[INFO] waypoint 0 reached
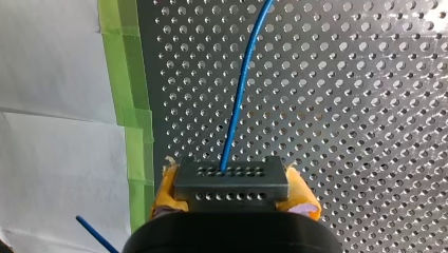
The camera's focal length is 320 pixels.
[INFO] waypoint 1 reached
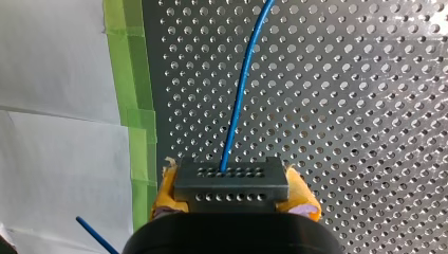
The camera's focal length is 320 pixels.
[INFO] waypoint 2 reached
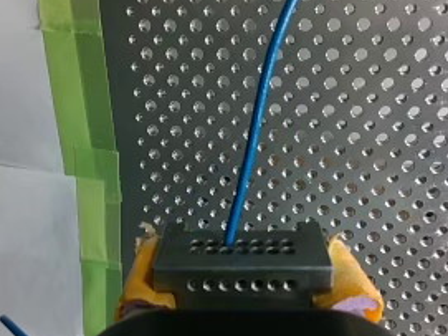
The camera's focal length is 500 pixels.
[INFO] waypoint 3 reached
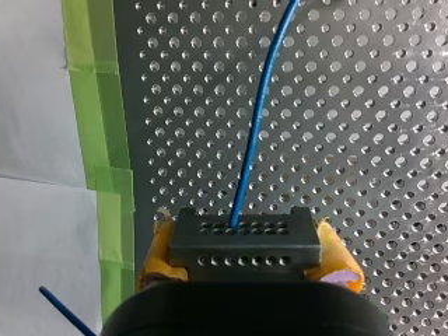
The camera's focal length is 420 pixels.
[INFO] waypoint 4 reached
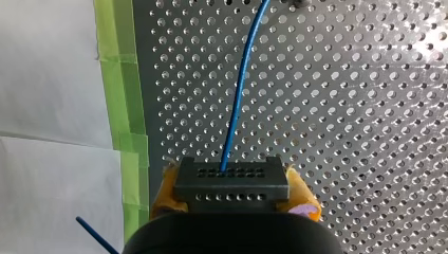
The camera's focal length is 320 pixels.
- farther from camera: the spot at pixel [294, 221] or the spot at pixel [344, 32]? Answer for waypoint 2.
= spot at pixel [294, 221]
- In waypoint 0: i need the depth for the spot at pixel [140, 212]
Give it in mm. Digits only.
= 485
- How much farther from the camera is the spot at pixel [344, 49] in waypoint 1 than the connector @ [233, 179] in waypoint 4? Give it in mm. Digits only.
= 230
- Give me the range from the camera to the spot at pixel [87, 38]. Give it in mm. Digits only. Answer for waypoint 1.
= 404
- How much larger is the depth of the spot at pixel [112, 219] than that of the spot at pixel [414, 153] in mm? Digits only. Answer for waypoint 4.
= 117
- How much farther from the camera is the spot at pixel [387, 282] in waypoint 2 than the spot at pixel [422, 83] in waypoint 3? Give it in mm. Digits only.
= 62
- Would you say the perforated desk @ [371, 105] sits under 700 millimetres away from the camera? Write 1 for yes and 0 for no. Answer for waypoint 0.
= 1
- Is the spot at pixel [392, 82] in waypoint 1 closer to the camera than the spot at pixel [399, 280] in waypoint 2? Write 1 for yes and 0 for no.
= 1
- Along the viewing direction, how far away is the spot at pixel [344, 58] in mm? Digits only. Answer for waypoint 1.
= 349
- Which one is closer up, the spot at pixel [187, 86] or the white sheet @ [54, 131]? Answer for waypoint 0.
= spot at pixel [187, 86]
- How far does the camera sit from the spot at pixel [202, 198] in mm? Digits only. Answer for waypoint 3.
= 417
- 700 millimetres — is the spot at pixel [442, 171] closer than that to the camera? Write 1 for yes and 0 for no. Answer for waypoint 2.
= 1
